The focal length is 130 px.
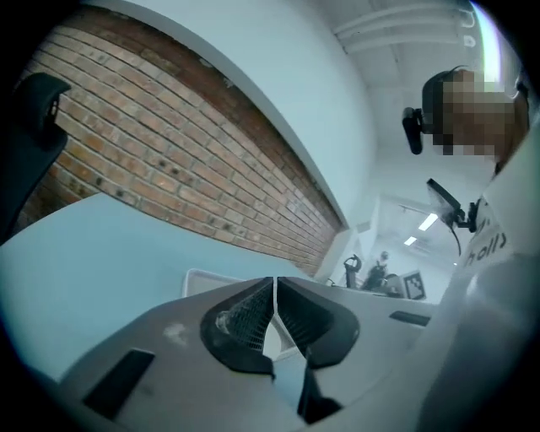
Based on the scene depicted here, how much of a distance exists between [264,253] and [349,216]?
46.55 inches

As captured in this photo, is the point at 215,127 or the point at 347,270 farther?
the point at 347,270

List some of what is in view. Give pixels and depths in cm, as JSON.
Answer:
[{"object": "brick wall", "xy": [168, 160], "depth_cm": 40.5}]

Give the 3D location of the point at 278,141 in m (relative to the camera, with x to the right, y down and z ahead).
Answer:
(0.032, -0.438, 0.695)

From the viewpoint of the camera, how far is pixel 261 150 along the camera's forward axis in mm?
651

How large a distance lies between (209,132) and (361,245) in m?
2.626

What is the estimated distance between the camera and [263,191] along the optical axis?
2.433 ft

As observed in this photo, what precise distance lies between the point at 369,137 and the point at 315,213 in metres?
1.376

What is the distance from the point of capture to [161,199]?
42.7cm

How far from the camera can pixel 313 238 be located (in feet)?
4.243

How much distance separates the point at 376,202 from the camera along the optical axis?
155.8 centimetres

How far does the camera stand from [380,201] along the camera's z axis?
1.622m

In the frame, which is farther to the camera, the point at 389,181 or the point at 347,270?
the point at 389,181

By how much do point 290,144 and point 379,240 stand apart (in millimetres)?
3172

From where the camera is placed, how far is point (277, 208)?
84.9 centimetres

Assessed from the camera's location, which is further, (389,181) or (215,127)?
(389,181)

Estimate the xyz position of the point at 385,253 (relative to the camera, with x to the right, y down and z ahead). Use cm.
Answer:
(254.7, 87.4, 227.1)

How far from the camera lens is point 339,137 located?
0.845 metres
